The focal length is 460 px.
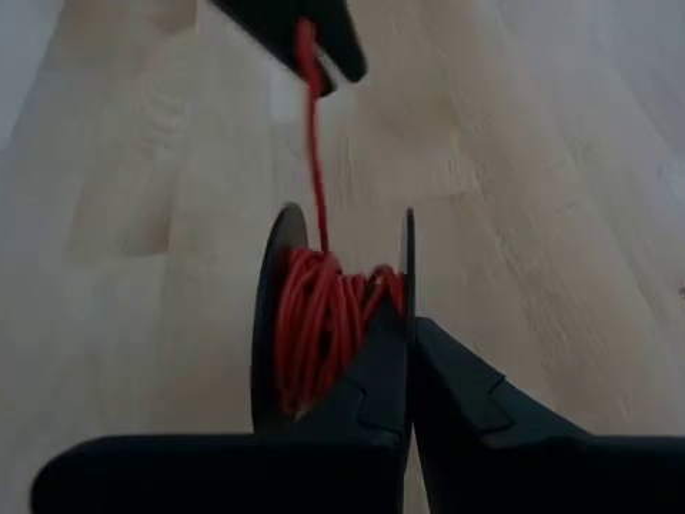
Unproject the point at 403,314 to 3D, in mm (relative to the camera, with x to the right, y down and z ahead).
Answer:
(14, 13, 104)

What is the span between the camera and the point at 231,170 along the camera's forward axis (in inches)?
7.41

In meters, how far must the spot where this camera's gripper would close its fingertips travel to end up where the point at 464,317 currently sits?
0.047

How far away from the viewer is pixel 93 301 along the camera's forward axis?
16.3cm

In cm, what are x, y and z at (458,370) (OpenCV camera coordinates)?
(1.9, 1.9, 7.6)

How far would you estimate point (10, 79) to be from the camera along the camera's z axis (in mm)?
230

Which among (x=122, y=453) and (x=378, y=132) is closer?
(x=122, y=453)

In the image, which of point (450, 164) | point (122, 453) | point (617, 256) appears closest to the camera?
point (122, 453)

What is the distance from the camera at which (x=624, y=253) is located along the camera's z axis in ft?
0.508

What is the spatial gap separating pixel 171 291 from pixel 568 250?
13.8 centimetres

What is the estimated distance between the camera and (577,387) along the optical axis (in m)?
0.134

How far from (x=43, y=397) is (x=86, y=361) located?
0.051 feet

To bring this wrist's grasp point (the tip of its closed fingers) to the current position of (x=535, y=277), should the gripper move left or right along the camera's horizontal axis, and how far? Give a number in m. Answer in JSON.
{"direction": "right", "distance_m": 0.050}

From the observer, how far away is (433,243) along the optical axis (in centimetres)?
16.4

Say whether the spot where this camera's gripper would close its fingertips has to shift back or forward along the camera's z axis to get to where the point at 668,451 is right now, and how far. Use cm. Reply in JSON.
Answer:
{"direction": "back", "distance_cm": 7.5}

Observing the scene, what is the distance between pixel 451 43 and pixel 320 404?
20.4 centimetres

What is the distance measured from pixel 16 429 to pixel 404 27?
22.6 cm

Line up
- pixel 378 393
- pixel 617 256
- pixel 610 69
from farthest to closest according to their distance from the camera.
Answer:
pixel 610 69, pixel 617 256, pixel 378 393

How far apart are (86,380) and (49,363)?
0.015 meters

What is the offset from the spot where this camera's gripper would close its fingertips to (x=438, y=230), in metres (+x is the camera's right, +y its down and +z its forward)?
(0.020, -0.029, 0.058)

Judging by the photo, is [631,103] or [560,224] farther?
[631,103]

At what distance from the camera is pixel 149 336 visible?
15.5 cm

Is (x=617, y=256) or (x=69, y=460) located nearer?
(x=69, y=460)

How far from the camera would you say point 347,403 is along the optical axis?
0.214ft

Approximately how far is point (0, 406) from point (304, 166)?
0.423 ft

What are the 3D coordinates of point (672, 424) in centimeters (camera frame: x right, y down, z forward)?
(9.4, 4.8, 12.6)

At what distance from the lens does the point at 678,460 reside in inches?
1.34
